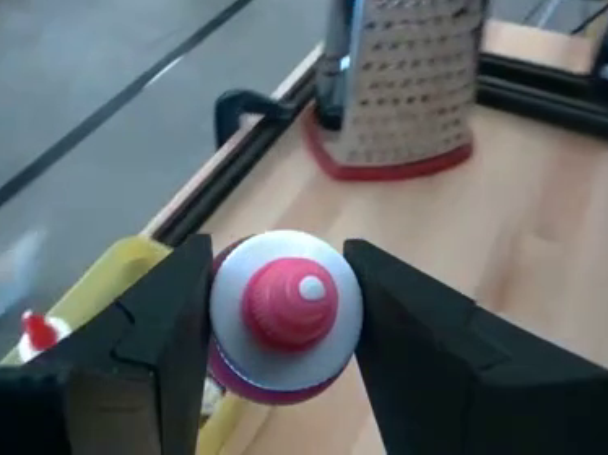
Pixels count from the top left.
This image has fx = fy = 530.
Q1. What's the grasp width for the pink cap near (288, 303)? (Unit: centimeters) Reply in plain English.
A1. Roughly 1.5 cm.

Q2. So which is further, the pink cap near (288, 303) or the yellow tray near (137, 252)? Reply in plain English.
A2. The farther one is the yellow tray.

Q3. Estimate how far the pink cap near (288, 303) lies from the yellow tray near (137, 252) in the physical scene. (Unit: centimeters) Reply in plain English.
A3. Around 30.0 cm.

